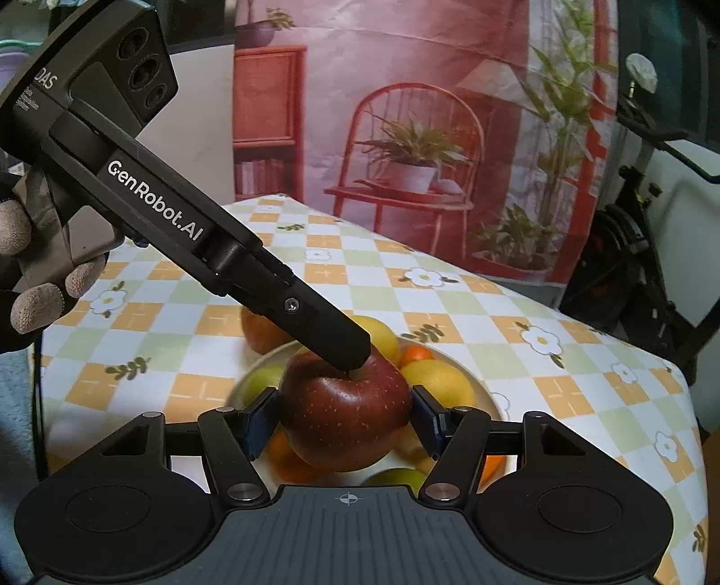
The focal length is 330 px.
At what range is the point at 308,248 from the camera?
0.503m

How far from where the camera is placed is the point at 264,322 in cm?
26.7

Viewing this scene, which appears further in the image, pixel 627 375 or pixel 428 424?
pixel 627 375

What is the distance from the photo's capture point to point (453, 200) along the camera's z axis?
0.967 metres

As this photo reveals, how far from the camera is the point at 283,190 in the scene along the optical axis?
935 millimetres

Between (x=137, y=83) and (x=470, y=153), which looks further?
(x=470, y=153)

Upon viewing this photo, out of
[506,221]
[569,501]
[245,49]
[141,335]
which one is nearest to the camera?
[569,501]

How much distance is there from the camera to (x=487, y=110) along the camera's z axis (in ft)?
2.601

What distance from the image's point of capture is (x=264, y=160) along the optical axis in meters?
0.879

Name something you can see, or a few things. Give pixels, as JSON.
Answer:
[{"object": "fruit bowl", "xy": [450, 355]}]

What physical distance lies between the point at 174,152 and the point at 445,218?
106.3cm

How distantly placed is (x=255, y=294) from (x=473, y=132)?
100.1cm

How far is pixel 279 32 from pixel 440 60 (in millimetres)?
453

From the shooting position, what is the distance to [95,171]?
6.5 cm

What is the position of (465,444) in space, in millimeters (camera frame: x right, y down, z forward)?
(30, 32, 75)

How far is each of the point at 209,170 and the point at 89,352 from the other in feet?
3.634

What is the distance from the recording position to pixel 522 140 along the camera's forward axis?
84.0 centimetres

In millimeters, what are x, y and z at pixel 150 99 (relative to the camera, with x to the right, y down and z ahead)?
(-98, -108, 121)
